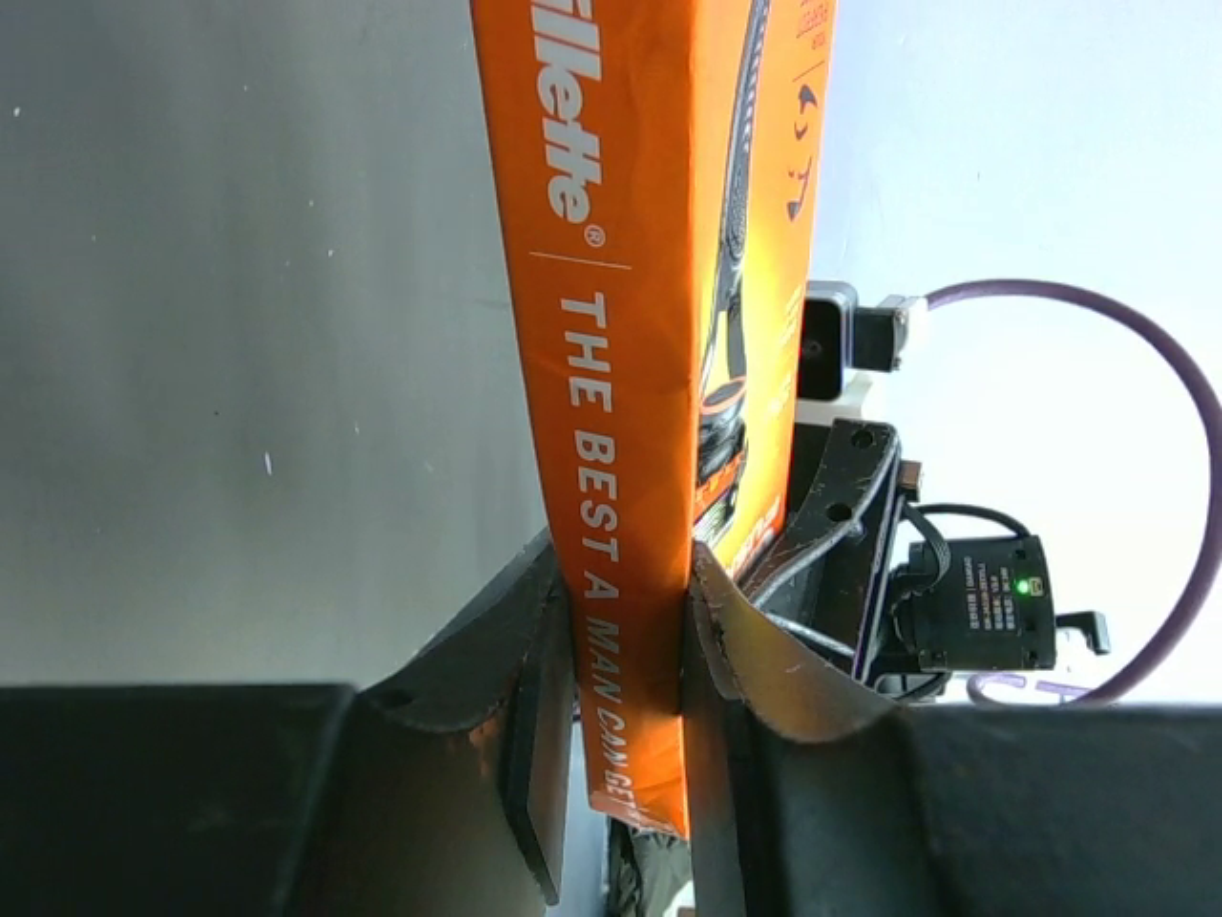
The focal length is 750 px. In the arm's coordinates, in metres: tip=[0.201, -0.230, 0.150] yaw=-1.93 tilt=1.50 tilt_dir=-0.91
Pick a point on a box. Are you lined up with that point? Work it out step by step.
Box: pixel (655, 128)
Spot straight below the gripper: (35, 556)
Error right in the image ≈ -0.082 m, ignoring height (the point only appears right of the landing spot because of the viewpoint)
Error up in the image ≈ 0.040 m
Image right, in the arm's axes = (cos(yaw), sin(yaw)) = (cos(-1.93), sin(-1.93)) = (-0.352, -0.936)
Image up, in the arm's axes = (-sin(yaw), cos(yaw)) = (0.936, -0.352)
Move = error right × image right + error up × image up = -0.082 × (-0.352, -0.936) + 0.040 × (0.936, -0.352) = (0.066, 0.063) m
Target = tip + move = (0.201, -0.230) + (0.066, 0.063) = (0.267, -0.167) m
Distance to move = √(0.066² + 0.063²) = 0.091 m
Lined up (within 0.02 m)? 0.091 ≥ 0.02, so no
